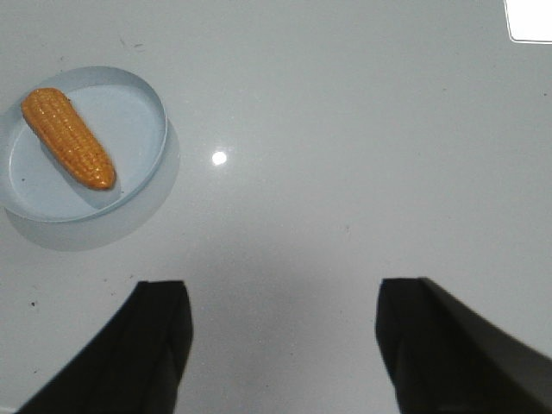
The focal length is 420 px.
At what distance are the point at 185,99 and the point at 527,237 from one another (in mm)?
361

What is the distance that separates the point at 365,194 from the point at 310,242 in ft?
0.233

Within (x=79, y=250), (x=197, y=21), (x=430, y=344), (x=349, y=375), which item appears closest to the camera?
(x=430, y=344)

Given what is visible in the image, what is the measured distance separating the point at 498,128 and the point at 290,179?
212 millimetres

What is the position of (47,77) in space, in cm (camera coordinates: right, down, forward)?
(-26.0, -13.8, 49.4)

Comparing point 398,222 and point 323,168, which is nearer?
point 398,222

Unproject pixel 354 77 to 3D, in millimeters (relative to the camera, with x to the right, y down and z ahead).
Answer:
(88, -130, 464)

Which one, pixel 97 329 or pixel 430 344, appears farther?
pixel 97 329

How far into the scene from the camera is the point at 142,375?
0.079 meters

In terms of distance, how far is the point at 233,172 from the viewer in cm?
42.4

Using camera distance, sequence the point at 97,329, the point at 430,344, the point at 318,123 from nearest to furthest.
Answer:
1. the point at 430,344
2. the point at 97,329
3. the point at 318,123

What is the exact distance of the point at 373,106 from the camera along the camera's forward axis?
1.462ft

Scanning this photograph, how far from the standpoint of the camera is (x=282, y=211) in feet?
1.320

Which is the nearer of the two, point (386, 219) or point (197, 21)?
point (386, 219)

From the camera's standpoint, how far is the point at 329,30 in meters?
0.494

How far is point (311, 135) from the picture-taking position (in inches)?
17.15

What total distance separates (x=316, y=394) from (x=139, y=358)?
288 millimetres

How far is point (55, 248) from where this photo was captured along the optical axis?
0.401m

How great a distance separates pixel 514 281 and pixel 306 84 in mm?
276

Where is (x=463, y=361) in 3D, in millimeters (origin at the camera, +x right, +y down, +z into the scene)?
(36, 31, 81)

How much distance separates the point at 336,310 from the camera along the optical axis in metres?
0.361

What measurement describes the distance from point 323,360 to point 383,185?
16.9 centimetres

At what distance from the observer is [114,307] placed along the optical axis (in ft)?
1.229
